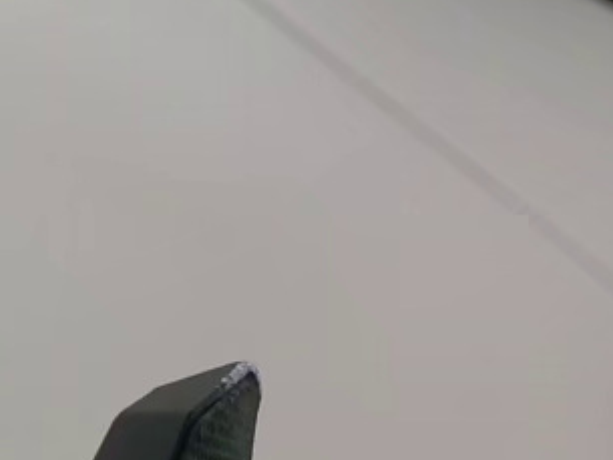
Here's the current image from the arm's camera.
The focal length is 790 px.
<question>Is distance camera to the spot at pixel (531,252) smaller than 50 cm?</question>
<answer>Yep</answer>
<question>I need the actual distance from the spot at pixel (449,163) to the spot at pixel (439,123), not the on-screen one.</question>
<answer>About 2.8 cm</answer>
<question>Camera-to-spot at pixel (449,163) range?</question>
<answer>About 30.0 cm</answer>
<question>At what distance from the camera does the spot at pixel (521,244) appear?</question>
<answer>About 27.0 cm</answer>
<question>Is it the case that the spot at pixel (212,394) is closer to the camera than the spot at pixel (465,163)?</question>
<answer>Yep</answer>
<question>How far do you reckon the spot at pixel (465,163) is from the spot at pixel (521,244)?</question>
<answer>About 4.7 cm</answer>
<question>The spot at pixel (439,123) is how far from the camera?</question>
<answer>About 32.2 cm</answer>
<question>For this image, determine the depth of the spot at pixel (236,450).</question>
<answer>About 9.0 cm</answer>
